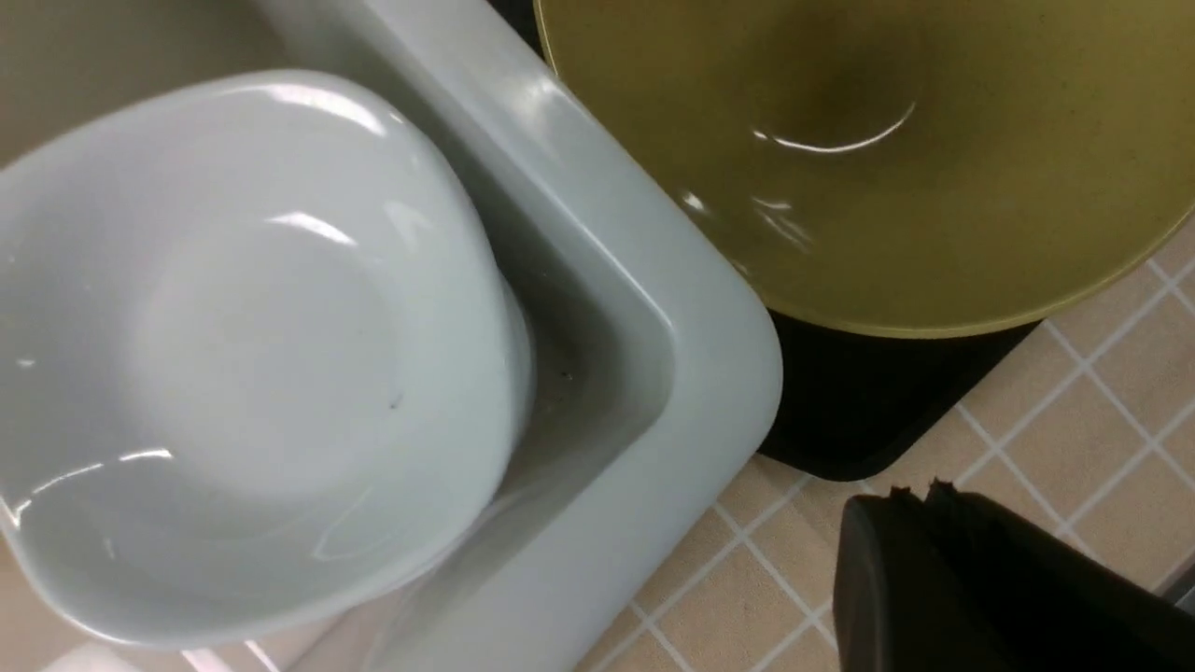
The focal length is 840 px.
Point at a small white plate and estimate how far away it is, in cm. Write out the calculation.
Pixel: (263, 348)
Edge pixels: (166, 95), (317, 617)
Apparent size = √((317 - 166)² + (617 - 95)²) = 543 px
Physical size ≈ 12.5 cm
Depth = focal length · physical size / apparent size = 840 · 12.5 / 543 = 19.3 cm
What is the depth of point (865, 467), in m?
0.309
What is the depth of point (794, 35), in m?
0.331
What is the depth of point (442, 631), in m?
0.173
